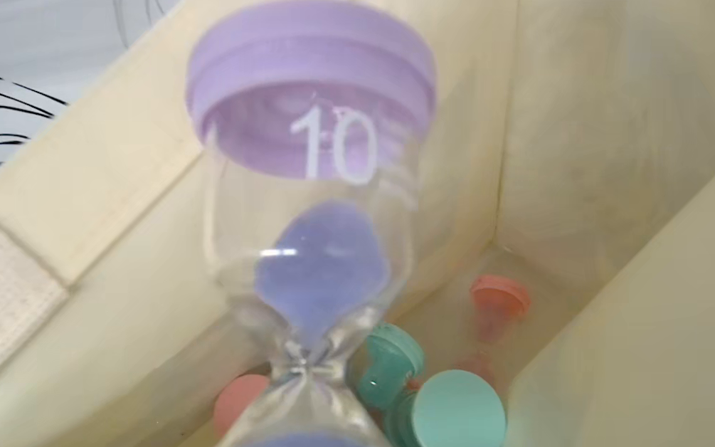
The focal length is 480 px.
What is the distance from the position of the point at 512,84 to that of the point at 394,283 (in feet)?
0.690

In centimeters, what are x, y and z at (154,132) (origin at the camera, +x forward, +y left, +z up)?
(12.1, 5.2, 2.1)

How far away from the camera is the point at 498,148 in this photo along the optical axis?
29.7 cm

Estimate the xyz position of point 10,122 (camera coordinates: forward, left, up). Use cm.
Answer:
(39.5, 30.2, 8.1)

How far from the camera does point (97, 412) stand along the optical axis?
14.7cm

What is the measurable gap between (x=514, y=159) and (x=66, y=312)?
10.23 inches

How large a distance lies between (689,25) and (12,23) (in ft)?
1.270

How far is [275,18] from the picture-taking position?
2.82 inches

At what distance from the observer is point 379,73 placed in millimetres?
75

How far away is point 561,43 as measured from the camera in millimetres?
228

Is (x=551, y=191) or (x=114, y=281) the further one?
(x=551, y=191)

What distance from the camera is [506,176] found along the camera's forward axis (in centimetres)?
32.1

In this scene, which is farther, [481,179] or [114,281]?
[481,179]

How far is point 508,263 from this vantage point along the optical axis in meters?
0.375

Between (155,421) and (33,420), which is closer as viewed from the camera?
(33,420)

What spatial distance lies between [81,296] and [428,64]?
0.319 feet

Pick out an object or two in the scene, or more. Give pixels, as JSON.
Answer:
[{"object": "purple hourglass", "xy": [304, 343]}]

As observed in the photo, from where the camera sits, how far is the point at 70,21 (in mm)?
330
